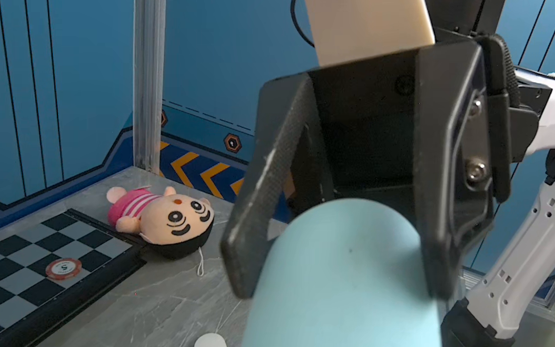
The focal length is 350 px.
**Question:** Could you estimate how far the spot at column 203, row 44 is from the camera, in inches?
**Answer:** That's 32.7 inches.

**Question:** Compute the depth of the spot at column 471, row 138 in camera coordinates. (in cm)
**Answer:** Roughly 11.5 centimetres from the viewpoint.

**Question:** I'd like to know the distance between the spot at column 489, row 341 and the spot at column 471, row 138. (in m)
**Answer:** Roughly 0.410 metres.

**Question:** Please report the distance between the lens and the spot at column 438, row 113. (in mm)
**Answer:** Somewhere near 91 millimetres.

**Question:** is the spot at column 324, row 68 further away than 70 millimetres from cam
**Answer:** Yes.

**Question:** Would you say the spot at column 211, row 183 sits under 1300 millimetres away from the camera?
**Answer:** Yes.

